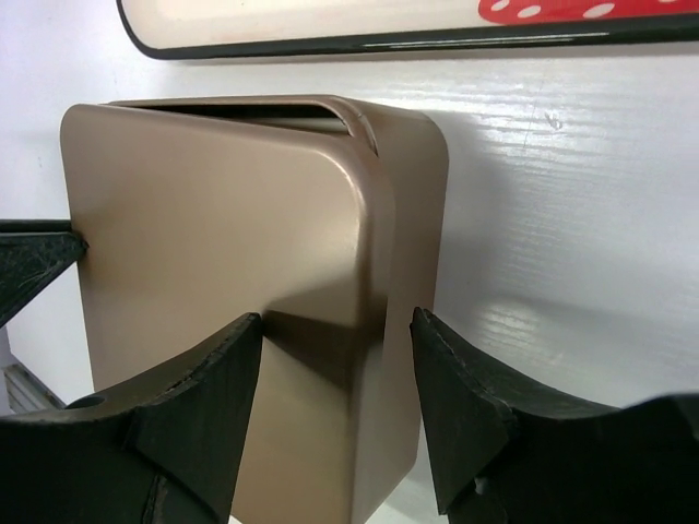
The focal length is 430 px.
Prompt: How far is the base wall at 410,218 away from the lid at 220,218 in inches? Answer in JSON.
Response: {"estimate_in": 2.6}

Prompt: farther from camera: the point at 45,158 or the base wall at 410,218? Answer in JSON.
Response: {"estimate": "point at 45,158"}

Prompt: Please tell me the depth of the point at 620,95 as seen from the camera. Use inches. Answer in JSON.
Response: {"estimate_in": 5.2}

Prompt: What depth does the camera see the lid at 220,218 at in inches? Answer in JSON.
Response: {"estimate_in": 5.9}

Prompt: delta depth the point at 21,335 vs the point at 232,52 in inches? Answer in JSON.
Response: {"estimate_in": 15.2}

Prompt: What's the range from the camera to the point at 414,464 in inches? Answer in JSON.
Response: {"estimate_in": 8.2}

Prompt: Find the depth of the point at 622,129. Use inches. Answer in JSON.
Response: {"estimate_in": 5.2}

